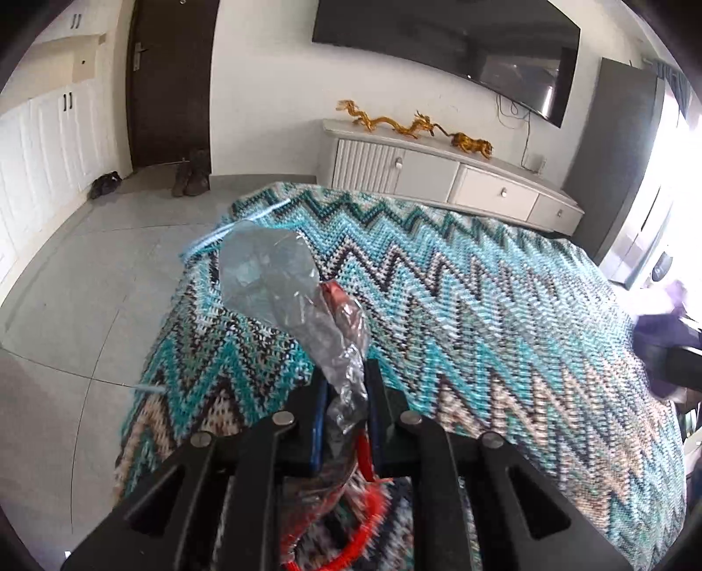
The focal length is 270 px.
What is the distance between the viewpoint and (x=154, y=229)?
39.08 inches

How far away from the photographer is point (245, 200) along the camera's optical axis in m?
0.262

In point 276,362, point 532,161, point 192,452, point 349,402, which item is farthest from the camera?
point 532,161

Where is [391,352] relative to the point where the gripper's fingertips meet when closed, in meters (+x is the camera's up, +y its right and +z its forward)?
(0.000, 0.027, 0.031)

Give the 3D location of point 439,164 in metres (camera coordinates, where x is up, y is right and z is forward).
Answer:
(0.600, 0.421, 1.072)

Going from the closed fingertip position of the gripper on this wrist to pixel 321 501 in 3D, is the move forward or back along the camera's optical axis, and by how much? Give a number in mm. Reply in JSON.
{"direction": "back", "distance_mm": 54}

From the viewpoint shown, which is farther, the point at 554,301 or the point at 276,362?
the point at 554,301

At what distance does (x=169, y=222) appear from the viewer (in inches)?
40.81

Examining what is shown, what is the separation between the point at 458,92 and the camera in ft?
3.381

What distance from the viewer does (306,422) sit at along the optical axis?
80 millimetres

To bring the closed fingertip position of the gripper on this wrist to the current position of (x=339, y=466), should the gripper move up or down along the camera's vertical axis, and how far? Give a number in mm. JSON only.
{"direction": "down", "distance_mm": 27}

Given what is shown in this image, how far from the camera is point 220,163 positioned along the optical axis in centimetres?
120.7

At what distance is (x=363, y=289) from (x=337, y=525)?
15.3 cm

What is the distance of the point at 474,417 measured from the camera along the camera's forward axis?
134 mm

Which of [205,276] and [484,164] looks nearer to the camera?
[205,276]

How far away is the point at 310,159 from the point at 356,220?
1184 mm

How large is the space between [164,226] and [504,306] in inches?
51.70

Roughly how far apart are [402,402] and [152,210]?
1540 millimetres

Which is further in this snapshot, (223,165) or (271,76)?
(223,165)

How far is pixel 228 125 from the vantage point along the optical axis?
106.6 cm

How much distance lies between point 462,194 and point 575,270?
104.0 cm

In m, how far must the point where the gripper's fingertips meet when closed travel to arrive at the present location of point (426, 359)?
0.059

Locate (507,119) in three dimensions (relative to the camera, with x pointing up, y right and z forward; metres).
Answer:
(1.053, 0.958, 1.142)

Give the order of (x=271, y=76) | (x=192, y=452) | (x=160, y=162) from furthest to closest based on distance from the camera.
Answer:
1. (x=160, y=162)
2. (x=271, y=76)
3. (x=192, y=452)

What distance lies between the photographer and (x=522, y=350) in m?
0.177

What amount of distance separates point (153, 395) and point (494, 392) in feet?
0.665

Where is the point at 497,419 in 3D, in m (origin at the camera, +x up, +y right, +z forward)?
(-0.076, 0.092, 0.134)
